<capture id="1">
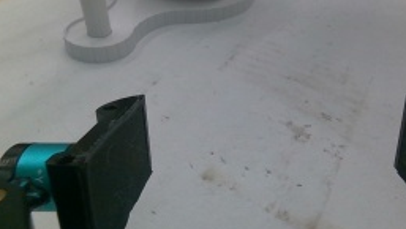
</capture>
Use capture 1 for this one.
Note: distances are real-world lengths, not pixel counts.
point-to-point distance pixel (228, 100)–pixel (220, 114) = 18mm
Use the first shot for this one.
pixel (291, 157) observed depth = 229mm
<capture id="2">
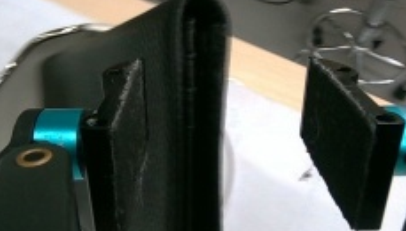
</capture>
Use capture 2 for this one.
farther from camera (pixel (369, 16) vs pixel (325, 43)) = Pixel (325, 43)
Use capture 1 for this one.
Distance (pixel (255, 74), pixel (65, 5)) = 217mm
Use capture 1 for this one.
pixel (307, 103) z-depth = 270mm
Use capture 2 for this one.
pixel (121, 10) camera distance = 426mm
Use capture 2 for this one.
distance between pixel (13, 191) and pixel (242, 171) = 258mm
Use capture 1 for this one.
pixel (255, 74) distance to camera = 294mm
